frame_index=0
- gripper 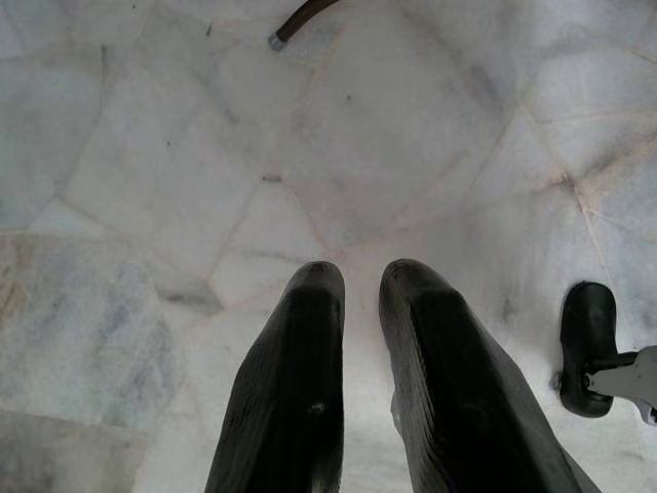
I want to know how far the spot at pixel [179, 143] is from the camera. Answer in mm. about 716 millimeters
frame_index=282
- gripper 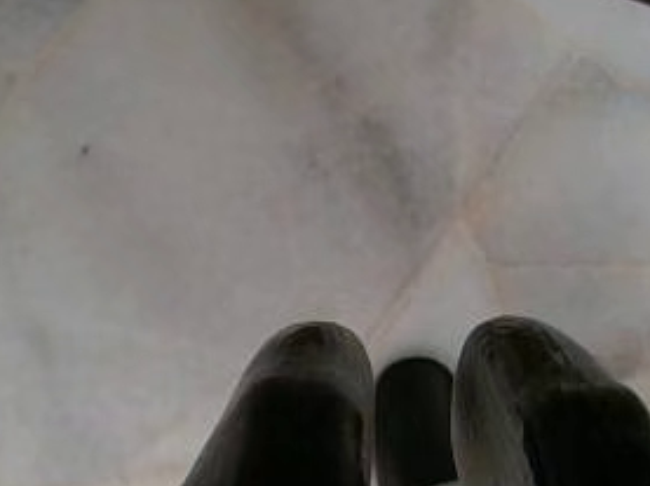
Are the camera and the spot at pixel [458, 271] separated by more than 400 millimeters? yes
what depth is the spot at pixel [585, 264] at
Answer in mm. about 669 millimeters
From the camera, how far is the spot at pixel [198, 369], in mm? about 670 millimeters
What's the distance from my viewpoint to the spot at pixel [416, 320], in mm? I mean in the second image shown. about 668 millimeters
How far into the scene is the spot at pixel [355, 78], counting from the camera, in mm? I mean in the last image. about 682 millimeters
